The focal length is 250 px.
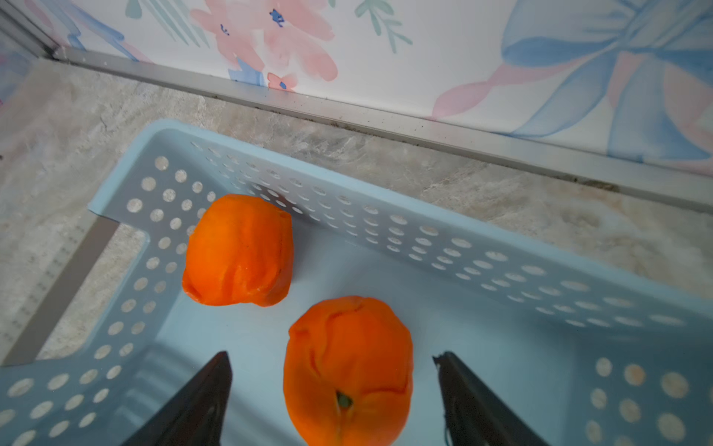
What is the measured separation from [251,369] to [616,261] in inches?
9.36

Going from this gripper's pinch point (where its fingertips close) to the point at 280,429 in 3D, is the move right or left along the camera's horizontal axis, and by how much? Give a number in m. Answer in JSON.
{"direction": "left", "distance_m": 0.039}

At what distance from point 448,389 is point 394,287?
0.085m

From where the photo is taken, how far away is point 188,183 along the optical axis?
0.174 metres

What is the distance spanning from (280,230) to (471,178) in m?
0.149

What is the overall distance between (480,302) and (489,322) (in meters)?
0.011

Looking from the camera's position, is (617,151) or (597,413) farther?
(617,151)

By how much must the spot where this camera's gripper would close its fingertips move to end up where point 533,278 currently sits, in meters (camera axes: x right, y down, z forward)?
(0.074, -0.030, 0.005)

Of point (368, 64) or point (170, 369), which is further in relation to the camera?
point (368, 64)

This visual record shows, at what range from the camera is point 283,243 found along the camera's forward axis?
0.156m

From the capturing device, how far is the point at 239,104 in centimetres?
26.1

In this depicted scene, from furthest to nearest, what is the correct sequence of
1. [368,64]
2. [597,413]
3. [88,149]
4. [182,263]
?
[88,149], [368,64], [182,263], [597,413]

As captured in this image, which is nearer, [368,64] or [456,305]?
[456,305]

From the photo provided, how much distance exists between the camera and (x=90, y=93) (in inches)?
11.77

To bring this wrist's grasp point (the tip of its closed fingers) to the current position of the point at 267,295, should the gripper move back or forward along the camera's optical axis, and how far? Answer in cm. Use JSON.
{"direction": "forward", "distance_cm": 5.5}

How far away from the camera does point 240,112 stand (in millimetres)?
255

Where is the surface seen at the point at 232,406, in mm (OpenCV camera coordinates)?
(-69, 102, 149)

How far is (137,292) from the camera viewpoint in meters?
0.171

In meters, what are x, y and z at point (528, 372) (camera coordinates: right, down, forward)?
(0.097, 0.074, 0.132)

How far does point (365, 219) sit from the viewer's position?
124 mm

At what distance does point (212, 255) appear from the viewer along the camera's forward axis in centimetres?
13.5

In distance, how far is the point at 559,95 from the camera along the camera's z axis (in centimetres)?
17.7

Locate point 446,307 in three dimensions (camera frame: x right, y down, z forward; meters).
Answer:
(0.061, 0.048, 0.152)

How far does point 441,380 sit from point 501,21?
19.2 centimetres

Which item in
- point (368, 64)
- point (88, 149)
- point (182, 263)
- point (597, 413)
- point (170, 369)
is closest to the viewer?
point (597, 413)

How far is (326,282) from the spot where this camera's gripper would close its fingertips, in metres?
0.075

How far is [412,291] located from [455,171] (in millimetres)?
100
